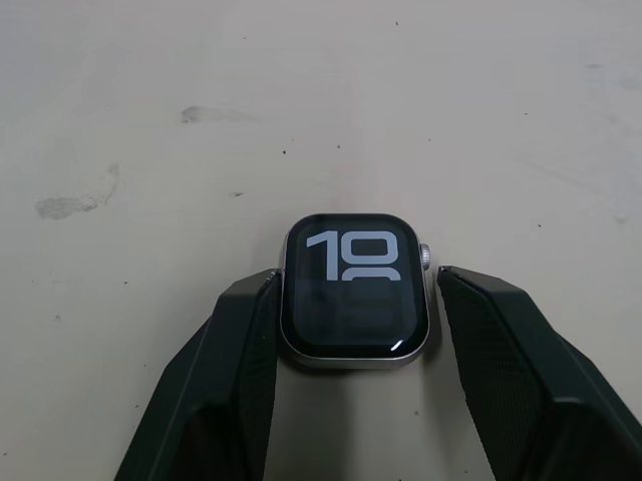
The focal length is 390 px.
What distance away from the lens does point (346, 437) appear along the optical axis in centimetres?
9.0

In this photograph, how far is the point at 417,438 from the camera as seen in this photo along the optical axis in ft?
0.296

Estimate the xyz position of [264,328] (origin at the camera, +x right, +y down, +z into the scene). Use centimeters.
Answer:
(-1.1, 1.7, 7.7)

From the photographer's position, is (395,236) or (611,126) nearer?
(395,236)

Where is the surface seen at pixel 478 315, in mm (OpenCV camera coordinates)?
(31, 15, 79)

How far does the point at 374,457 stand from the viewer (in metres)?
0.088

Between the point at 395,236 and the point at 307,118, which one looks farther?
the point at 307,118

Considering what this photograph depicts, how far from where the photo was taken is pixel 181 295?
105mm

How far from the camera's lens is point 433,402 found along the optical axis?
9.5 centimetres

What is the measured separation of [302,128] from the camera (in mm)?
139

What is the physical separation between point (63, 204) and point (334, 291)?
0.091 meters

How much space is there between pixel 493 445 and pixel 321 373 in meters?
0.042

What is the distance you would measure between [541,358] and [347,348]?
37 millimetres

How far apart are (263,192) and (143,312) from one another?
0.159 ft

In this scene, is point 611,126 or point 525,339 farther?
point 611,126

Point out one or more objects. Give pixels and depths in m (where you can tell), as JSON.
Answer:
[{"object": "table", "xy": [151, 119]}, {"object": "watch", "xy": [353, 285], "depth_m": 0.092}]

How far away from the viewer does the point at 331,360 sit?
3.32 inches

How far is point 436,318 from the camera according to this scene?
0.344 feet
